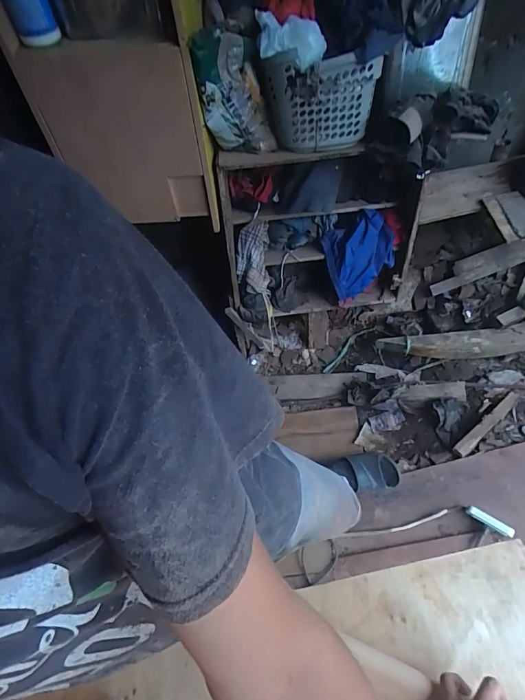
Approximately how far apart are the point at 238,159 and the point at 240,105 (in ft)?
0.437

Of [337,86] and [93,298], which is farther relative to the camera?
[337,86]

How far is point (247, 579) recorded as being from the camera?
0.641 feet

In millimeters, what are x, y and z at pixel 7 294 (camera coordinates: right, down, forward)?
(-74, -16, 115)

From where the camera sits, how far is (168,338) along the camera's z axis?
0.153m

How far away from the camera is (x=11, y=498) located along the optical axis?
13.6cm

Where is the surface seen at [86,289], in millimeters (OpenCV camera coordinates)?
(-56, -19, 126)

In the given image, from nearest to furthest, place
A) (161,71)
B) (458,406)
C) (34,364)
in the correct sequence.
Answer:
(34,364)
(161,71)
(458,406)

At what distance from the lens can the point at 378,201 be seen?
51.74 inches

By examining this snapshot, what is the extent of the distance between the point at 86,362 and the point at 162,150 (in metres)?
1.153

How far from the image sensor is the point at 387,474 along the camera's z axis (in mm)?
1226

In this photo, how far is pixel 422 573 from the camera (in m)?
0.516

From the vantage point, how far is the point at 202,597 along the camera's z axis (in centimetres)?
18.6

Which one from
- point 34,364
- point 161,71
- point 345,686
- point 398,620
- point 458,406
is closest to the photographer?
point 34,364

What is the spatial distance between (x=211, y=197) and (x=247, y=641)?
1.170 m

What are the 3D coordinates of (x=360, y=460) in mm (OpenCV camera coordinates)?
(316, 356, 1273)

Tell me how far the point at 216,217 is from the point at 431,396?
0.932 m

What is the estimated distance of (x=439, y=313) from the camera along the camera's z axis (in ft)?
4.775

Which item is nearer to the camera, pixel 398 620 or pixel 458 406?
pixel 398 620

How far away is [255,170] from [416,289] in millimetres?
753

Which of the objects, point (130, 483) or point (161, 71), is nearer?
point (130, 483)

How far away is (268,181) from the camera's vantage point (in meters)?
1.235

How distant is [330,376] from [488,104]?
97.1cm
